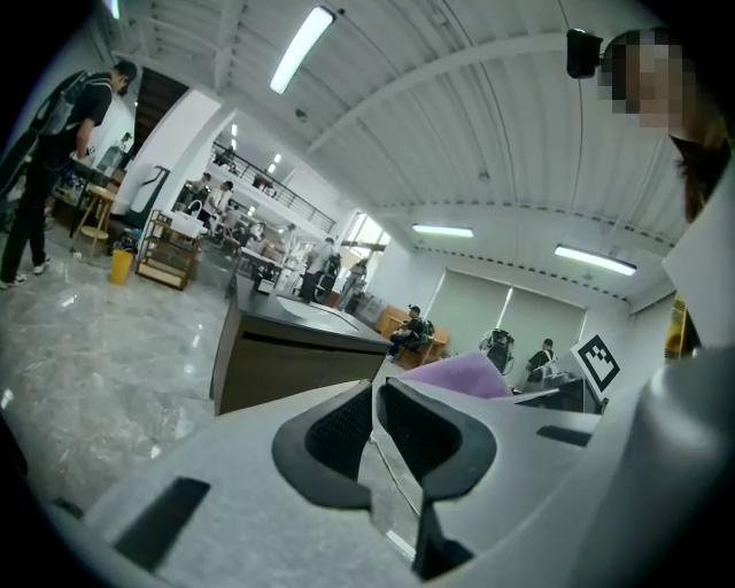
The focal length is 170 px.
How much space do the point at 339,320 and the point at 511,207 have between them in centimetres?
268.4

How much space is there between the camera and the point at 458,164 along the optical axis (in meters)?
1.757

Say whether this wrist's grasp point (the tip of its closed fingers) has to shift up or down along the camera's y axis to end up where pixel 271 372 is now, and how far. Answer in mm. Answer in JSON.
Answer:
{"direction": "down", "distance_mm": 225}

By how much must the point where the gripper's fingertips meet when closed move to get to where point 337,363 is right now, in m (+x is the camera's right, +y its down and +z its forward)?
(-0.180, 0.258, 0.640)

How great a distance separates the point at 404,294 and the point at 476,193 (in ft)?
11.050

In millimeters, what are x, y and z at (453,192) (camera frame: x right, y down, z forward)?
(1187, -1566, 2301)

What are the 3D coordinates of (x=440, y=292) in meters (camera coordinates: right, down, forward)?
(1.767, -0.072, 4.541)

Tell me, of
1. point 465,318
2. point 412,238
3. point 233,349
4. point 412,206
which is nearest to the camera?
point 233,349

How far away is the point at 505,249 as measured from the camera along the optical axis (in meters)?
2.903

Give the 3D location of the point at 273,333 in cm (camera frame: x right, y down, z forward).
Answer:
(-32.4, 12.4, 50.6)

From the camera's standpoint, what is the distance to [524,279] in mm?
3154

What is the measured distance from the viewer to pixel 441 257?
4.633m

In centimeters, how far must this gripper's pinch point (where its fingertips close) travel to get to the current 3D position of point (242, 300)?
59.4

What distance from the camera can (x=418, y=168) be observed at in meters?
2.146

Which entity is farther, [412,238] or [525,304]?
[412,238]

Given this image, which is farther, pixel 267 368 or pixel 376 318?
pixel 376 318

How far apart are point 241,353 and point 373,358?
652 millimetres

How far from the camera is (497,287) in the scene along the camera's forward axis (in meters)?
3.644

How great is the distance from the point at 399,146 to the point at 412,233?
2607 millimetres

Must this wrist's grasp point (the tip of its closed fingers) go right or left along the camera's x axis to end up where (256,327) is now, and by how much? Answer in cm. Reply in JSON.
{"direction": "left", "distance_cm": 36.5}

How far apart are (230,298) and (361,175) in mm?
3079

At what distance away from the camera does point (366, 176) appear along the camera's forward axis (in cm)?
284.7

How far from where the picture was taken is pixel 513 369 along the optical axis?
2890 millimetres

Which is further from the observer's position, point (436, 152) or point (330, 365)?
point (436, 152)

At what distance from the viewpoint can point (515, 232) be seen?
2322 millimetres

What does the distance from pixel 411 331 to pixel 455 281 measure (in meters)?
2.134

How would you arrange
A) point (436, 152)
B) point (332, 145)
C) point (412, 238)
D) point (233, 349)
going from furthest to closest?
point (412, 238)
point (332, 145)
point (436, 152)
point (233, 349)
